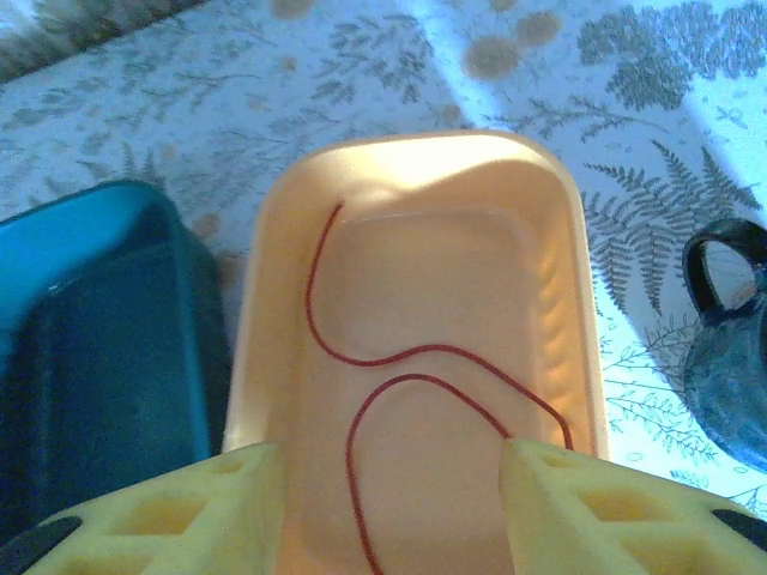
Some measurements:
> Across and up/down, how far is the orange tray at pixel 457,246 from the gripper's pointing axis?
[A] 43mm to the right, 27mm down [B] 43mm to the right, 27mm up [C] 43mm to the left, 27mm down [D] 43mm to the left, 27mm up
[A] 43mm to the right, 27mm down
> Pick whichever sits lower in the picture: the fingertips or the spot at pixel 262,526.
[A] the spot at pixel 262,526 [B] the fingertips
[A] the spot at pixel 262,526
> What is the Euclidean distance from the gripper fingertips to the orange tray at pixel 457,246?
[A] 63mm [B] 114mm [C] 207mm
[C] 207mm
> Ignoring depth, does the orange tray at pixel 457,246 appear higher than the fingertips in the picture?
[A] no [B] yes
[B] yes
